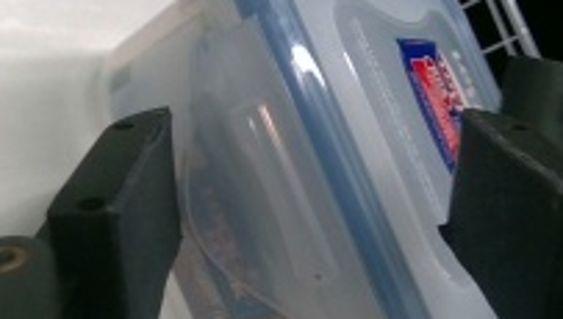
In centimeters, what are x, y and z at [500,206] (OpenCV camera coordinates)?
(3.5, 0.8, 9.8)

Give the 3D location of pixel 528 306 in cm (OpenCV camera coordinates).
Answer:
(3.7, 2.2, 8.9)

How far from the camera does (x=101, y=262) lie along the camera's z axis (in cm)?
8.2

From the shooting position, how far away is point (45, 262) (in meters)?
0.073

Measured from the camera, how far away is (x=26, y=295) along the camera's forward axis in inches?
2.65

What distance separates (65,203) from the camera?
83 millimetres

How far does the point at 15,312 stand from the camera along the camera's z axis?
2.55 inches

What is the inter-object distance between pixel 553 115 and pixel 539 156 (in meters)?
0.084

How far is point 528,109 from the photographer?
0.547ft

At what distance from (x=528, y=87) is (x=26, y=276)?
0.141m

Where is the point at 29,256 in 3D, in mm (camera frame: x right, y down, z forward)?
(-32, 12, 74)

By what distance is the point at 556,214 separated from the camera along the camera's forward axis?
82 mm

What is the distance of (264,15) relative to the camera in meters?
0.130

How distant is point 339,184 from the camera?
124 millimetres
